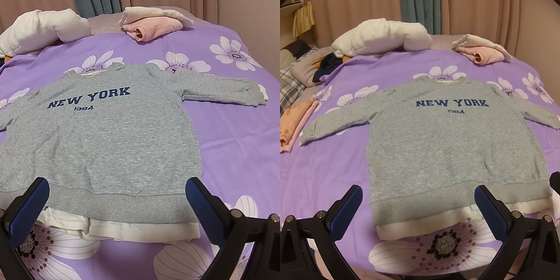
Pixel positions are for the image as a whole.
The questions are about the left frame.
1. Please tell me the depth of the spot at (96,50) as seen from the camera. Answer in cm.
about 56.6 cm
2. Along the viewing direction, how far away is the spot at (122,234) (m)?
about 0.179 m
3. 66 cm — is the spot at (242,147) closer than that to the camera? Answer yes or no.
yes
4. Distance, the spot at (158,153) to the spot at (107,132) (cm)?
about 10.7 cm
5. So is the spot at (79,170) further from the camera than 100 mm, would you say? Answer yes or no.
yes
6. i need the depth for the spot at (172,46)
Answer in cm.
about 53.1 cm
